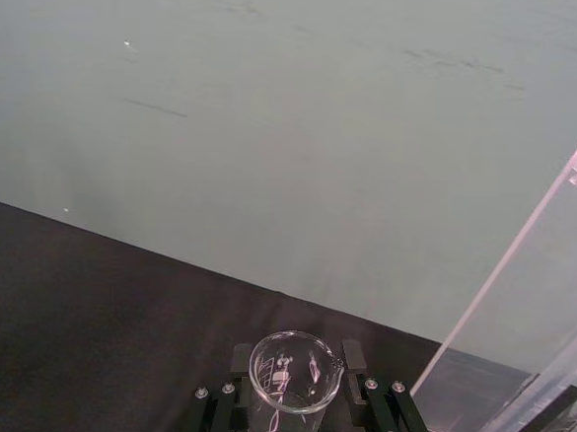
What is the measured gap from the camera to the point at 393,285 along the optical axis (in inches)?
28.11

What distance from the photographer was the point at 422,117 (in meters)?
0.55

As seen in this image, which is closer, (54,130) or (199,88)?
(199,88)

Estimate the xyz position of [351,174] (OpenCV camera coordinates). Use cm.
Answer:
(10.0, -6.6, 62.0)

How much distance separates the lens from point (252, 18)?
1.769 ft

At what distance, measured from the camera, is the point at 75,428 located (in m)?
0.19

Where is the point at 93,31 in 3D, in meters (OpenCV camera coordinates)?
(-0.302, -0.287, 0.596)

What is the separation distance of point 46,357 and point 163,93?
1.636 ft

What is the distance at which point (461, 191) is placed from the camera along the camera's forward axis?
58.8 cm

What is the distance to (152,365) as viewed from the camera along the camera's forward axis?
228 millimetres

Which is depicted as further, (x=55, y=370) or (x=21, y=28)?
(x=21, y=28)

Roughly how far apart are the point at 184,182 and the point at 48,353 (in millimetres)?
507

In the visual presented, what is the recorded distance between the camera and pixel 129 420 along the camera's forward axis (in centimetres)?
19.9

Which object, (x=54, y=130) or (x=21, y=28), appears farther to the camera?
(x=54, y=130)

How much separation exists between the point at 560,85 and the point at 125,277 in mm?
543

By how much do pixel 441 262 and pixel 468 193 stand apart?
13.5 cm

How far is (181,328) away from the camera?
25.4 cm
